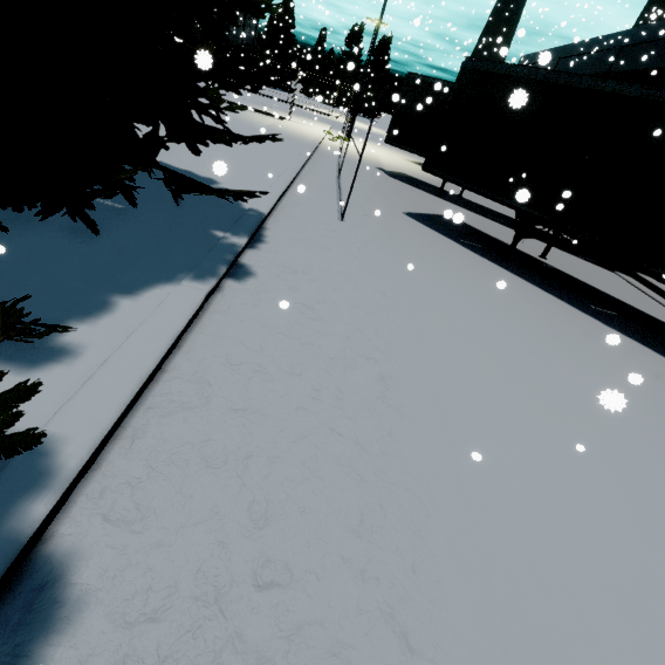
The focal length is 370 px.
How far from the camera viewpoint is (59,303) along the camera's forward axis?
3410 mm

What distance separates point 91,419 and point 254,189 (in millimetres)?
7078

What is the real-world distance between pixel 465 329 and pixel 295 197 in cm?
565

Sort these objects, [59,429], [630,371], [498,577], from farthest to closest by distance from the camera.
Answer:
[630,371] → [498,577] → [59,429]

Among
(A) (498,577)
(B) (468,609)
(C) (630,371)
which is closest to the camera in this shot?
(B) (468,609)

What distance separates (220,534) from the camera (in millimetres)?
2356

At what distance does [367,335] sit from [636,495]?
3.18 m

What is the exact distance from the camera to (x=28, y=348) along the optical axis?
114 inches

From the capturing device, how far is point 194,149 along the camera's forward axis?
444cm

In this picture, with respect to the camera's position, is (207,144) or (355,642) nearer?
(355,642)

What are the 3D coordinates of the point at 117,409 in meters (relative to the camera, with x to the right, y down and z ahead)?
(-1.55, 0.55, 2.66)

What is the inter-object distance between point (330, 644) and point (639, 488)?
3752 millimetres

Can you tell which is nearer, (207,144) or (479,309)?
(207,144)

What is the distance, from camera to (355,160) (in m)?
17.6

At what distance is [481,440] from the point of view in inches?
157

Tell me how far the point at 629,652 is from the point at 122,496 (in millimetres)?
3493

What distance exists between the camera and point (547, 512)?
136 inches

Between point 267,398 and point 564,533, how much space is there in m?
2.78

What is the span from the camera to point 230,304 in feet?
14.7

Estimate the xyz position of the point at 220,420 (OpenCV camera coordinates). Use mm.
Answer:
(-923, 716, 3065)

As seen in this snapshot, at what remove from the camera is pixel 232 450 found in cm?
287

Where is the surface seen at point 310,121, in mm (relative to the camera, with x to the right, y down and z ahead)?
(-1705, -16182, 27827)
